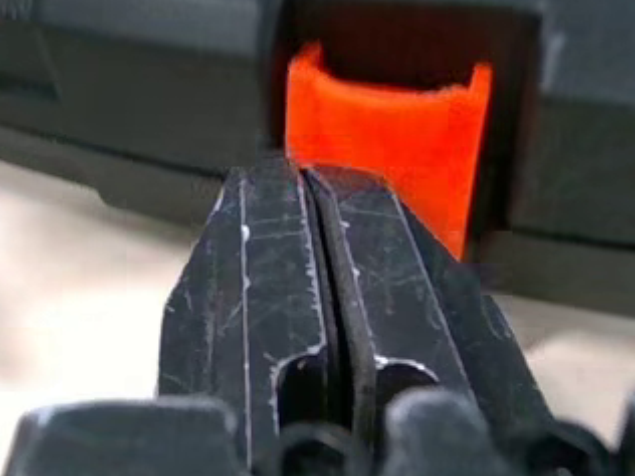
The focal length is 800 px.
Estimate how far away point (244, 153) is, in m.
0.128
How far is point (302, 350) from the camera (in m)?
0.063
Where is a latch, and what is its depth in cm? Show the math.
Position in the image: (388, 137)
Endpoints: (286, 134), (479, 162)
Apparent span = √((479 - 286)² + (162 - 134)²) = 195 px
Physical span ≈ 2.8 cm
Distance = focal length · physical span / apparent span = 800 · 2.8 / 195 = 11.5 cm
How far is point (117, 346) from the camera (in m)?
0.146
